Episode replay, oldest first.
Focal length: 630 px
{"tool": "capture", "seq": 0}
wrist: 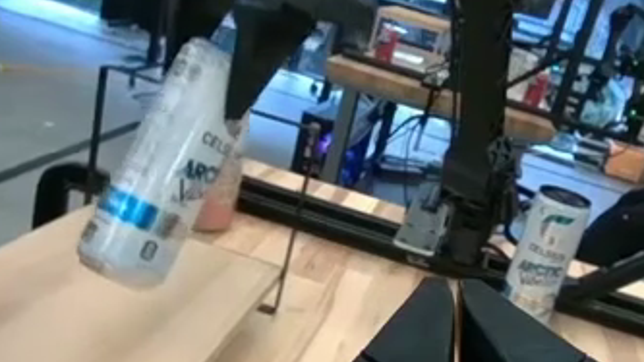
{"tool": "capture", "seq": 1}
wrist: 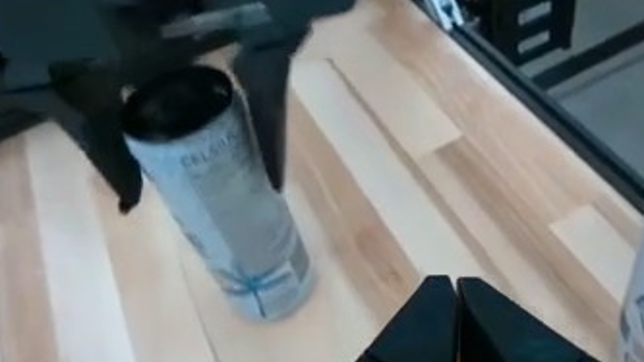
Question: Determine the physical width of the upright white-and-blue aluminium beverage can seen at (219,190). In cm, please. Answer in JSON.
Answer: {"value_cm": 5}

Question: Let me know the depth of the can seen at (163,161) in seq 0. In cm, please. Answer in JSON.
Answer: {"value_cm": 38}

